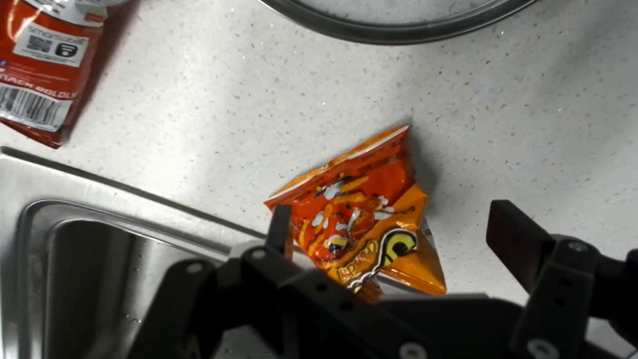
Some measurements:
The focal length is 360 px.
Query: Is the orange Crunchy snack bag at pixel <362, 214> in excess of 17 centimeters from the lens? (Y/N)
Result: Y
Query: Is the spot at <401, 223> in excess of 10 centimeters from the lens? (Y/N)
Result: Y
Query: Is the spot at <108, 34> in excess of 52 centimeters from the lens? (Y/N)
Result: N
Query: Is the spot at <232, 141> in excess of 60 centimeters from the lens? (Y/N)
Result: N
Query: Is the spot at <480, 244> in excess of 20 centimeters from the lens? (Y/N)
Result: Y
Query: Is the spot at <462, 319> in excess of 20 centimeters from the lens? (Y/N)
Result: N
